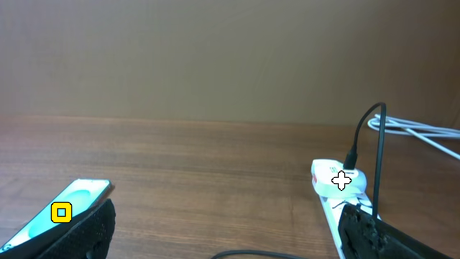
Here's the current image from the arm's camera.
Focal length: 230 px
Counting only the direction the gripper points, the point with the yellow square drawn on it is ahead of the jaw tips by 179mm.
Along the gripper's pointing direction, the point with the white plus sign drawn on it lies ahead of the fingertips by 192mm.
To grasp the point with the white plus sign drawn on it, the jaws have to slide right.
